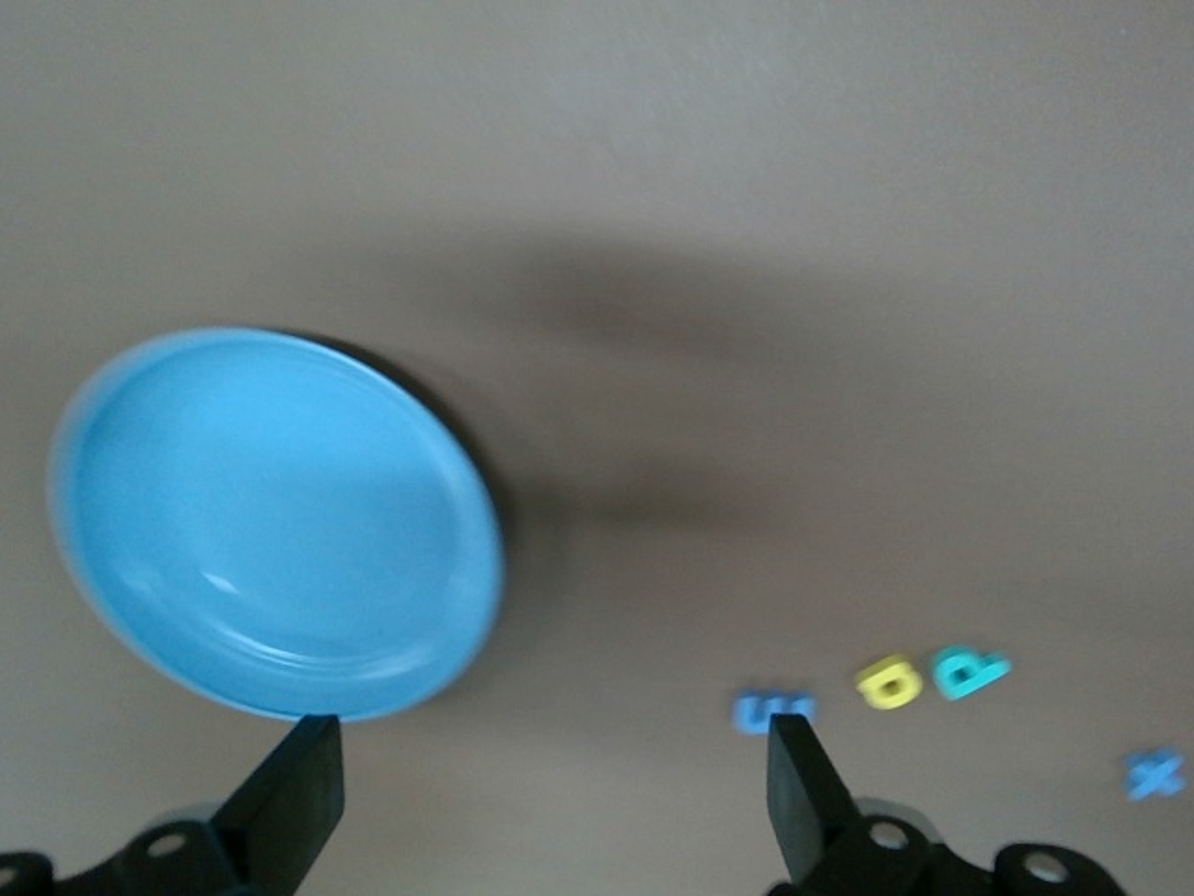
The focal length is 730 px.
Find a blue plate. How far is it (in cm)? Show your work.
Location: (275, 523)
Edges: (63, 418), (487, 630)
Size in the image = √((487 - 63)² + (630 - 418)²) = 474 px
Physical size ≈ 22.0 cm
Distance = focal length · physical size / size in the image = 730 · 22.0 / 474 = 33.9 cm
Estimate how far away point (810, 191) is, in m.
0.282
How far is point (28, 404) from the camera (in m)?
0.330
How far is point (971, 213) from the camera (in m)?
0.282
